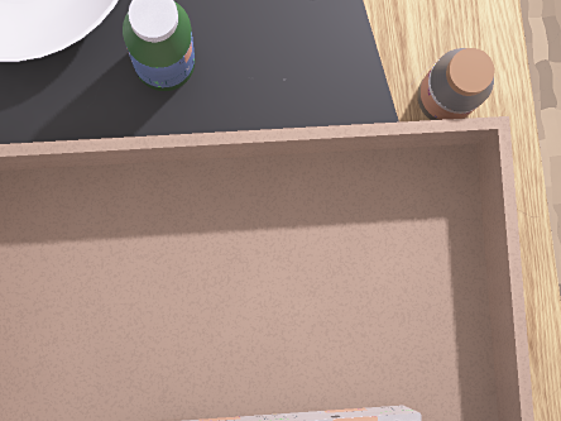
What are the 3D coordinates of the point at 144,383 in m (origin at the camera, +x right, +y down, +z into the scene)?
(-0.097, 0.123, 0.868)

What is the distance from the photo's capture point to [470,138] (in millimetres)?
863

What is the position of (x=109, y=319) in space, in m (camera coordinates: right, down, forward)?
(-0.122, 0.078, 0.871)

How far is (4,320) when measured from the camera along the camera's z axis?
86.8 centimetres

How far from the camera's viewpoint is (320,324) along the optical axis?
2.879 feet

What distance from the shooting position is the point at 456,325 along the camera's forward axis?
88.2 cm

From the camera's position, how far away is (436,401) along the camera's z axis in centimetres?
87.6

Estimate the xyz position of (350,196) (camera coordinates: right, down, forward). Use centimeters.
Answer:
(5.1, -1.0, 88.6)

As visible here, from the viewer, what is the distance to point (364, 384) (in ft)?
2.871

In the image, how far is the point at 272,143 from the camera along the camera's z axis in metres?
0.824

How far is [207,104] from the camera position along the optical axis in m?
0.889

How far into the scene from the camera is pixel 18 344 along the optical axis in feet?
2.843
